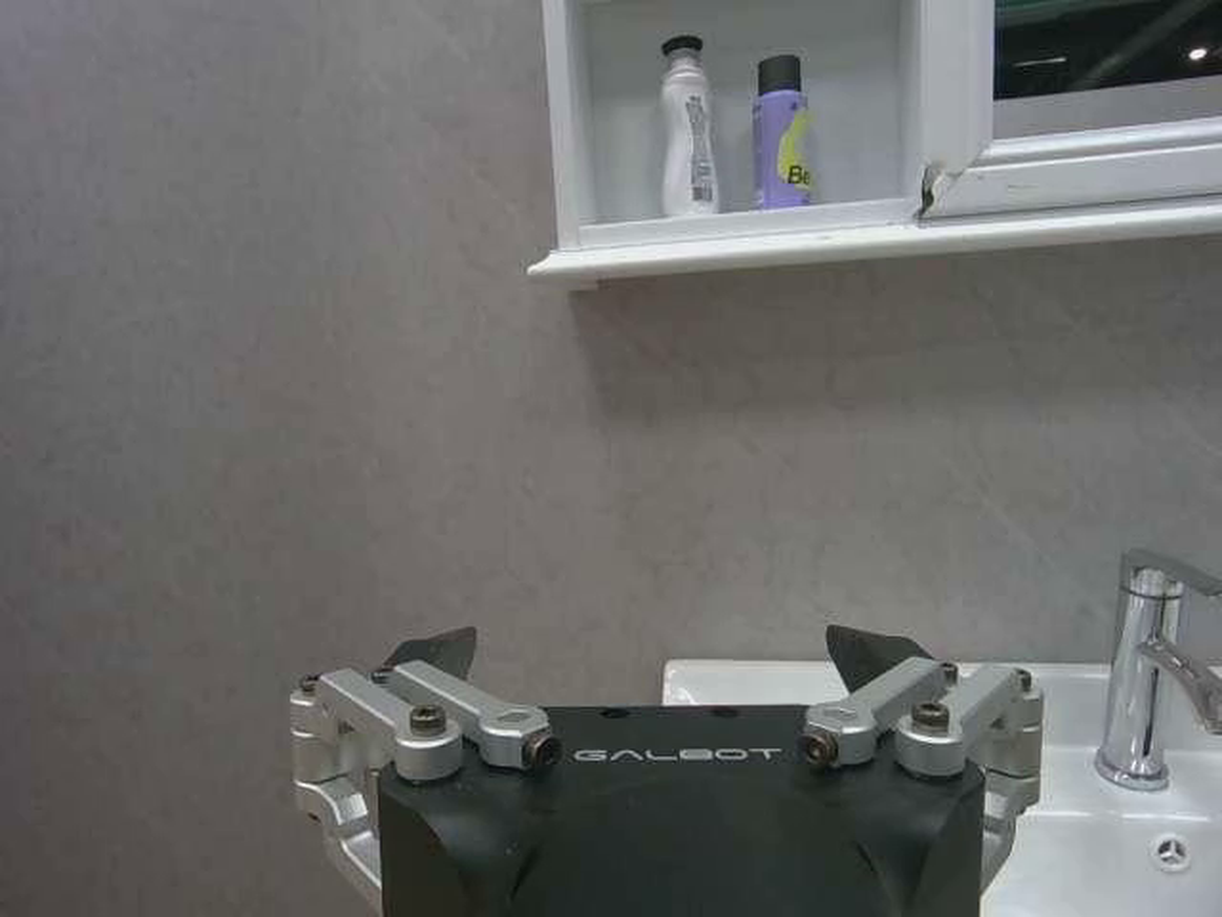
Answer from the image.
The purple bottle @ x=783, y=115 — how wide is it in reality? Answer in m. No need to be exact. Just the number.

0.04

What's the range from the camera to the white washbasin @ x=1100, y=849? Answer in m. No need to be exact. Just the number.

0.57

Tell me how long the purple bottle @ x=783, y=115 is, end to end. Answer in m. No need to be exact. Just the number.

0.12

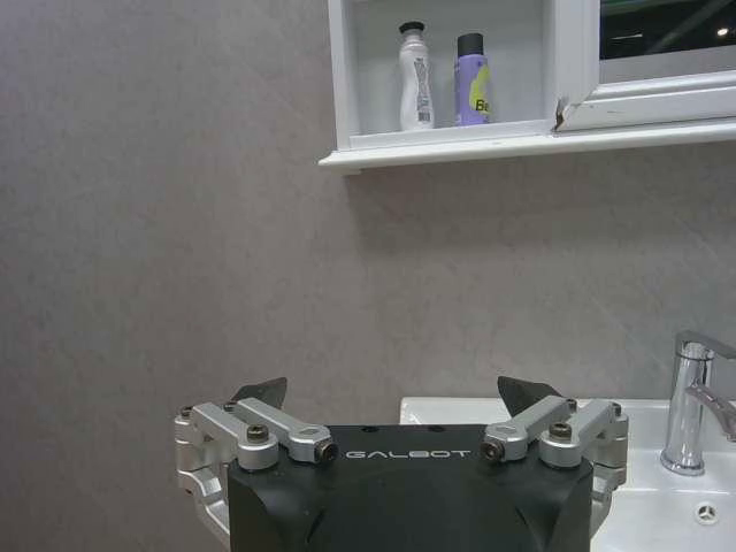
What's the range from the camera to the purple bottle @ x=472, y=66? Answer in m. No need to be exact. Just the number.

0.58

